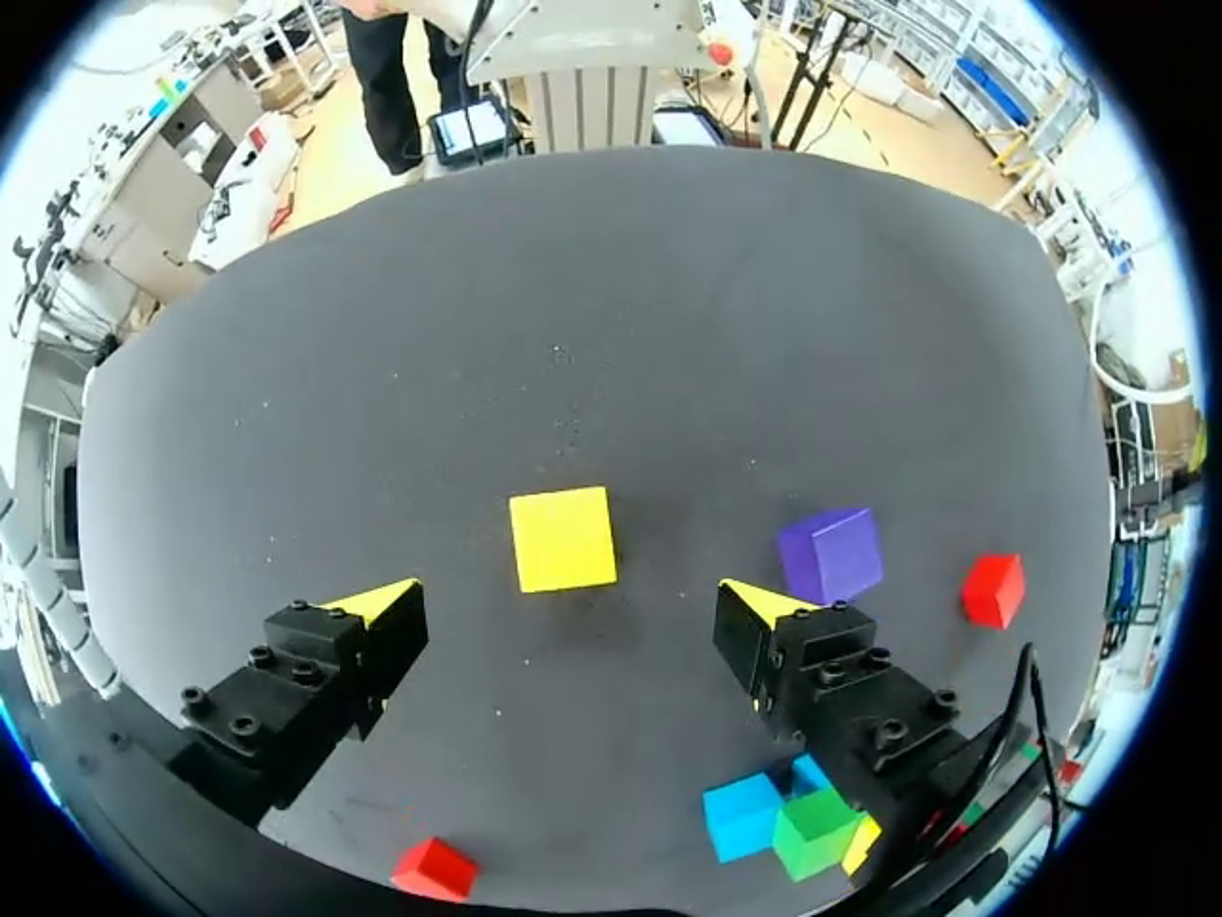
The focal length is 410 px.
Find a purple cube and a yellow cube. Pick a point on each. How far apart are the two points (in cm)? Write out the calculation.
Purple cube: pixel (829, 549), depth ~ 11.7 cm
Yellow cube: pixel (562, 530), depth ~ 12.1 cm
Difference across the image ~ 9.2 cm
Depth difference = 12.1 - 11.7 = 0.4 cm
Straight-line distance = sqrt(difference across the image**2 + depth difference**2) = sqrt(9.2**2 + 0.4**2) = 9.2 cm
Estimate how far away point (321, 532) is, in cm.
15.0
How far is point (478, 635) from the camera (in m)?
0.143
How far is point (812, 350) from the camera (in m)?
0.162
